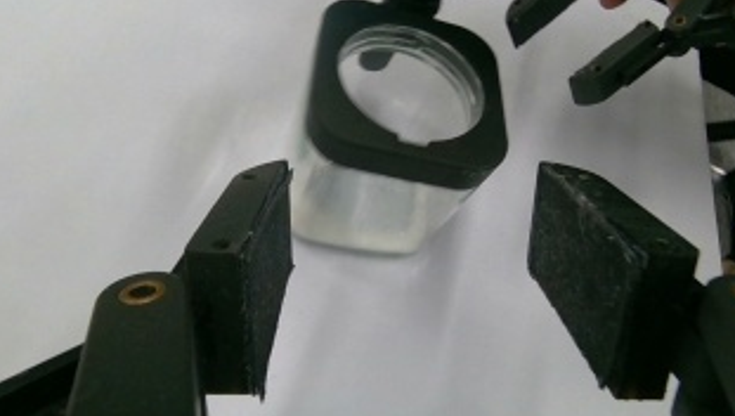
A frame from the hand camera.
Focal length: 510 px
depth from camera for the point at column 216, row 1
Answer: 28.9 centimeters.
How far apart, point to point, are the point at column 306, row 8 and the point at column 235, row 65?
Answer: 6.7 centimeters.
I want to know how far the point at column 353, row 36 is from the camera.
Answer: 19.1 centimeters.
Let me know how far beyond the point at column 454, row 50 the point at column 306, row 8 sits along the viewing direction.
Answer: 10.4 centimeters.
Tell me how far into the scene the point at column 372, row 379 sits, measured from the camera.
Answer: 21.2 centimeters.
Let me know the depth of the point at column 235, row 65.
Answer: 27.1 centimeters.
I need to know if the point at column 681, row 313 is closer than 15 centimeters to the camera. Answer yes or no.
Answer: Yes.
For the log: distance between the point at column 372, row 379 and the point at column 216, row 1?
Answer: 22.3 centimeters.
